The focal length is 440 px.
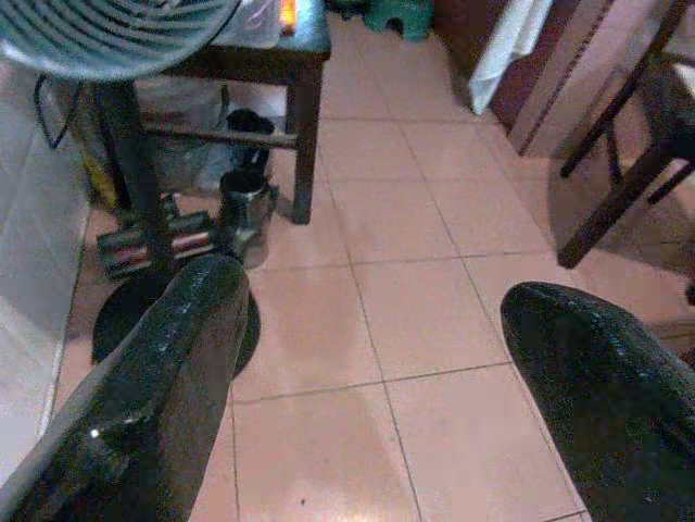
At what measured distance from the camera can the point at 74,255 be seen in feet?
2.69

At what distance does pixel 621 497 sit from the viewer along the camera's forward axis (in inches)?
2.67

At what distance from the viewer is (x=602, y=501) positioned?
2.84 inches

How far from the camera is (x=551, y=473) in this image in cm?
79.0

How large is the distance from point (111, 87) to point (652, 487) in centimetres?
51.1

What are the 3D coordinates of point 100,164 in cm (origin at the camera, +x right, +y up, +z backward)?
(-50.6, 19.3, -88.8)

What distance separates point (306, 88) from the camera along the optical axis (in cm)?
75.2

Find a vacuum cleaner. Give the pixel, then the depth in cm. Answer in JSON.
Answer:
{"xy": [184, 227], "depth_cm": 89.1}

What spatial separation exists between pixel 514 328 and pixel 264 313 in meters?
0.80

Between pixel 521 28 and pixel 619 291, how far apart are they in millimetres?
747

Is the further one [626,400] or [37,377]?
[37,377]

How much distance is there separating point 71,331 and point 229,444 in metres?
0.34

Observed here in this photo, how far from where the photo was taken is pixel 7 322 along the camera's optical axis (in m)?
0.58

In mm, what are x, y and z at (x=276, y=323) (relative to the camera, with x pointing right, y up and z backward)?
(-146, -123, -866)

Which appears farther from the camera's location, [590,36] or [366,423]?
[590,36]

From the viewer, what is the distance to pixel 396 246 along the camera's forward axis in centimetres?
102.9

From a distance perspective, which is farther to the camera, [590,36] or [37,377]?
[590,36]

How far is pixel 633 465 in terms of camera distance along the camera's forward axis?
65 mm
